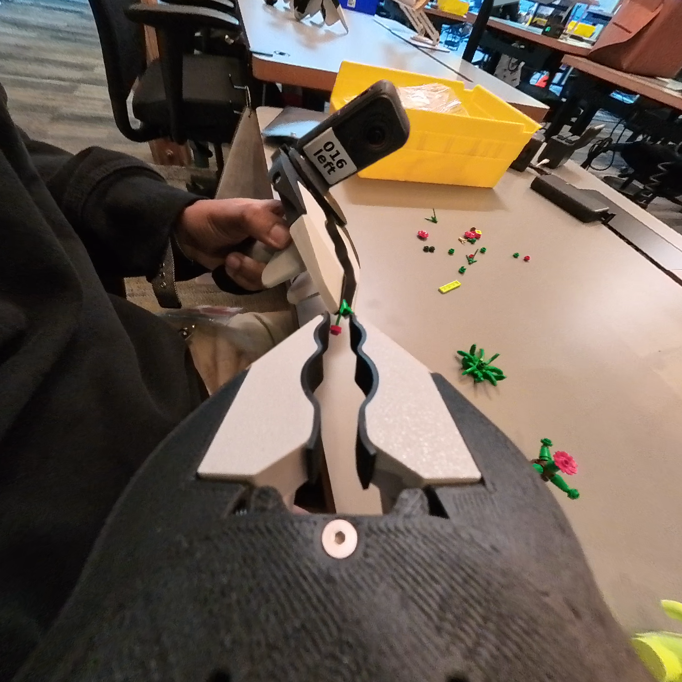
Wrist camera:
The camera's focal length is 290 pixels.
Say whether the yellow flat plate @ (x=449, y=287) sits closer to the lens than the yellow bin @ (x=443, y=140) does. Reply YES or NO.
YES.
Pixel (x=544, y=75) from pixel (x=76, y=491), distance?
4.707 m.
Measure the yellow flat plate @ (x=449, y=287) to the yellow bin @ (x=443, y=140), straight line.
0.266 m.
